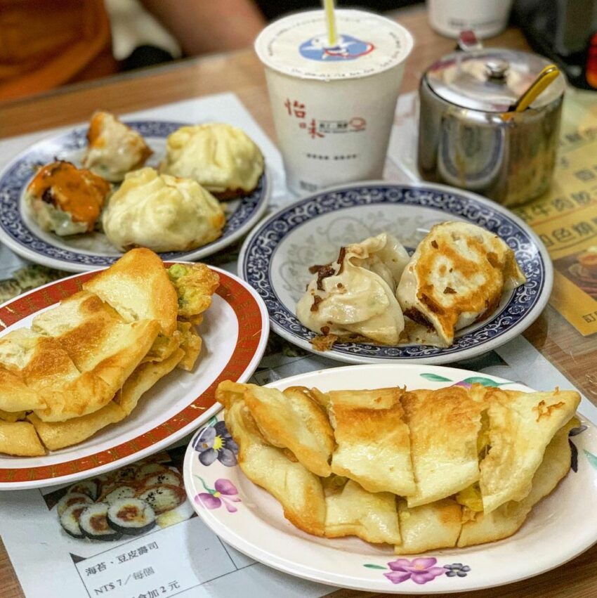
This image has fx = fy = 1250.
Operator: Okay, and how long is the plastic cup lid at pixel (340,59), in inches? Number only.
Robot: 3.8
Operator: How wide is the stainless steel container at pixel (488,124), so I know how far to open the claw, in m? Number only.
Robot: 0.100
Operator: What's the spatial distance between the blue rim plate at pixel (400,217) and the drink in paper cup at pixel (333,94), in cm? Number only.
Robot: 8.5
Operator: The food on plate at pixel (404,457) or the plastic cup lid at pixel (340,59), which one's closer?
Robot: food on plate
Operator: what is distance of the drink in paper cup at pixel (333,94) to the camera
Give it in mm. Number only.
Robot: 756
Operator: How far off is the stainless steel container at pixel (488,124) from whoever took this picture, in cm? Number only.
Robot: 76.1
